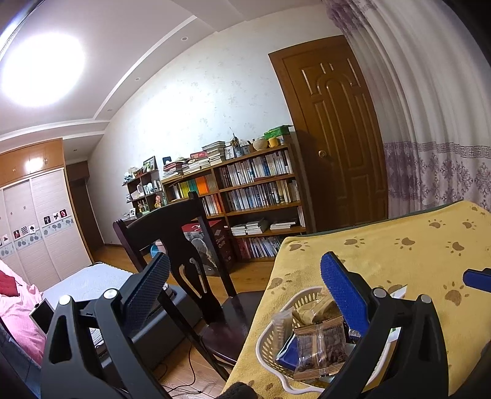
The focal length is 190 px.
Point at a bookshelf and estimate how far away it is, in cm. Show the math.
Pixel: (253, 187)
Opposite edges: (226, 160), (257, 261)
Size in pixels = √((257 − 226)² + (261 − 160)²) = 106 px
Physical size ≈ 112.3 cm
Depth = focal length × physical size / size in pixels = 190 × 112.3 / 106 = 201.3 cm
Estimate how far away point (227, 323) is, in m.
0.663
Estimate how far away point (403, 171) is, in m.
1.058
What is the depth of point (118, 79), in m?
2.061
